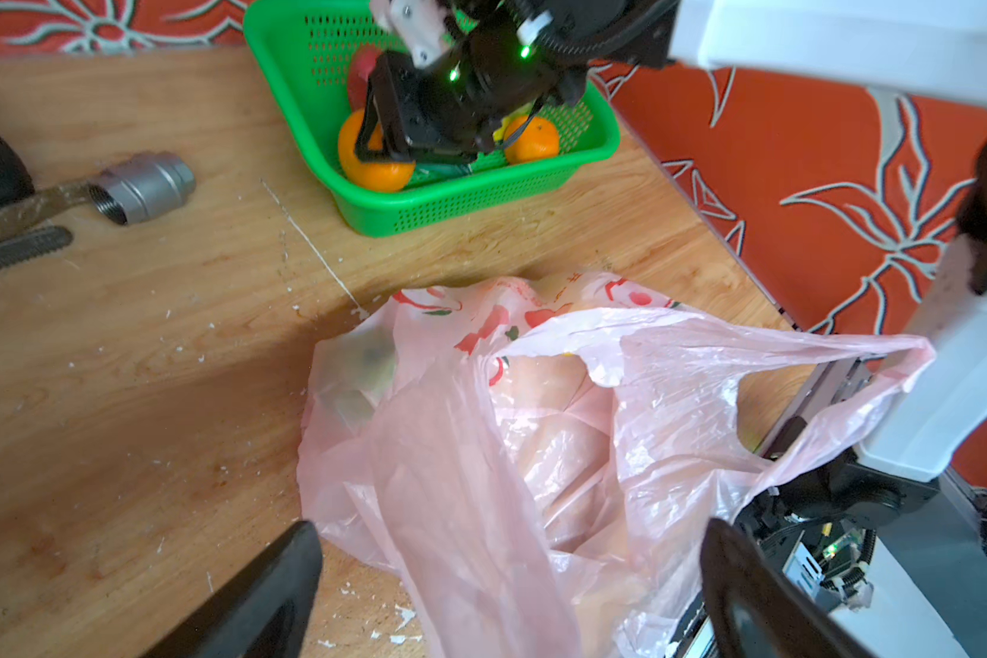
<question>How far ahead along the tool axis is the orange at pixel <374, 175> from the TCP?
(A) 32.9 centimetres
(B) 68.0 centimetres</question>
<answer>(A) 32.9 centimetres</answer>
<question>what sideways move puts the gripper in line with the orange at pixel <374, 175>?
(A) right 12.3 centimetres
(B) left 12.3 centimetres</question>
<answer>(B) left 12.3 centimetres</answer>
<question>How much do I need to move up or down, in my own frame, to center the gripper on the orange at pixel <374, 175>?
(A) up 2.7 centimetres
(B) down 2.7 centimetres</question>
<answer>(A) up 2.7 centimetres</answer>
